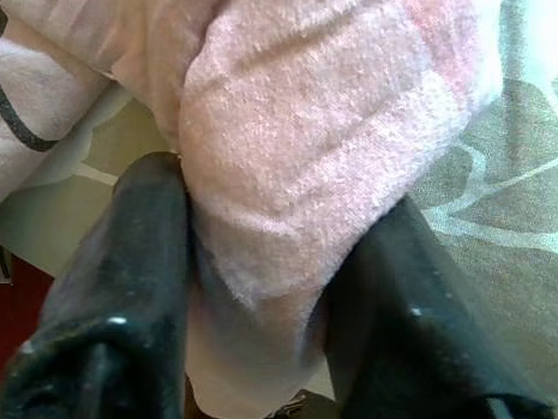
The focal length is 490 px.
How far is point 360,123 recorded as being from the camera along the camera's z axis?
0.208 ft

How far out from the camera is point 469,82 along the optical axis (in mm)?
71

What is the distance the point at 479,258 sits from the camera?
0.103 m

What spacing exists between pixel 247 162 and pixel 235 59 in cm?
1.5

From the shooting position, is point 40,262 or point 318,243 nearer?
point 318,243

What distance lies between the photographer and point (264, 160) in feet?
0.206

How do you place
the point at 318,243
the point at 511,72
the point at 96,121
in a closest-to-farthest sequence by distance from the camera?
the point at 318,243 → the point at 511,72 → the point at 96,121

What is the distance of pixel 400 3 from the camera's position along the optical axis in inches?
2.50

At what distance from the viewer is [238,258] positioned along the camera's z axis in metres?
0.066

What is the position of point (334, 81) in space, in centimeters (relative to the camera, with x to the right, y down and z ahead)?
(0.7, -1.7, 6.3)

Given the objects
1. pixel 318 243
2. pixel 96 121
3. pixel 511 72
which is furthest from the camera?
pixel 96 121

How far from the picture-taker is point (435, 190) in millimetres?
101

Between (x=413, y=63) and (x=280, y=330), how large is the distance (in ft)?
0.137

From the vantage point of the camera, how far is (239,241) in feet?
0.213

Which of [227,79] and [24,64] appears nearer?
[227,79]

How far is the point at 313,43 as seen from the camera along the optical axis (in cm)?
6.3

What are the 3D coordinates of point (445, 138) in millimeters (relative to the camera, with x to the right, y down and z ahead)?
(24, -10, 71)

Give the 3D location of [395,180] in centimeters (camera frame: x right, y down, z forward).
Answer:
(1.5, -0.4, 6.5)

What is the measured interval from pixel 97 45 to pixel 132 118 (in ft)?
0.085

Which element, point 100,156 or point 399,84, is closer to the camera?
point 399,84

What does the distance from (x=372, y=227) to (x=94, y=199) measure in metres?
0.095

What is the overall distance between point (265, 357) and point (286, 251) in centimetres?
2.5
